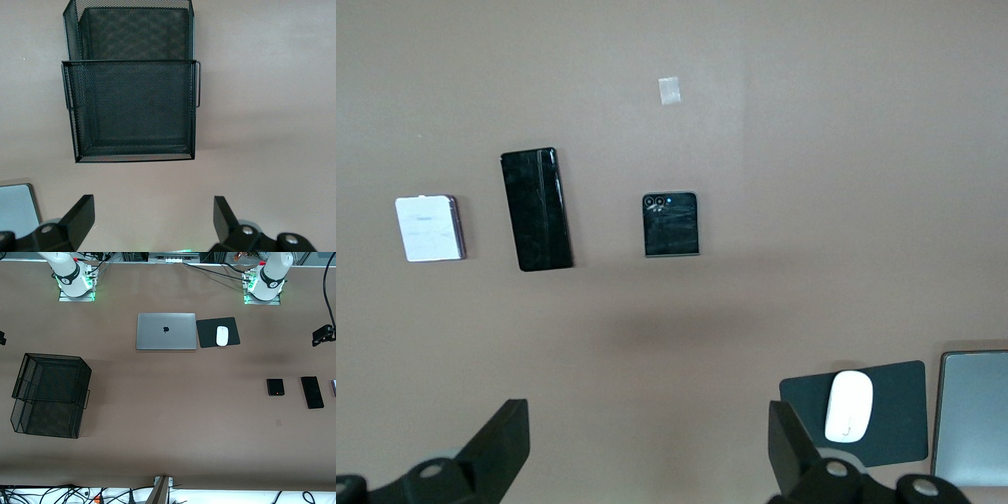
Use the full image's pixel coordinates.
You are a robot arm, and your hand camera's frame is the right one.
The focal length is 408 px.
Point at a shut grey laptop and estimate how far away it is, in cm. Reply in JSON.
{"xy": [974, 414], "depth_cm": 57.4}
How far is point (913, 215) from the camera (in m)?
0.525
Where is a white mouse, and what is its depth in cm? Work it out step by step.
Position in the image: (849, 407)
Endpoints: (828, 403), (871, 409)
Apparent size = √((871 − 828)² + (409 − 403)²) = 43 px
True size ≈ 5.7 cm
Depth = focal length × true size ÷ apparent size = 408 × 5.7 ÷ 43 = 54.1 cm
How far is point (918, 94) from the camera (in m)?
0.495
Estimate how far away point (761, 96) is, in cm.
50.0
